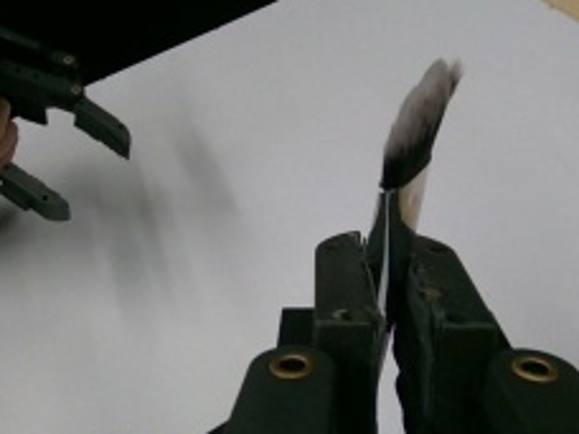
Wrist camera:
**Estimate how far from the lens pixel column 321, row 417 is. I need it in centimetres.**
around 6.1 cm

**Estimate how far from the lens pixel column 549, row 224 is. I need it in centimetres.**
around 32.3 cm

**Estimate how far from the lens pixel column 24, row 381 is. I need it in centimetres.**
around 36.4 cm

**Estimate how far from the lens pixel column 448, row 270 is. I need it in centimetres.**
around 8.8 cm

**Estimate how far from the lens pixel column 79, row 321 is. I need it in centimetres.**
around 38.3 cm

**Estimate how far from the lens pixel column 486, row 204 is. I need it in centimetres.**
around 34.6 cm

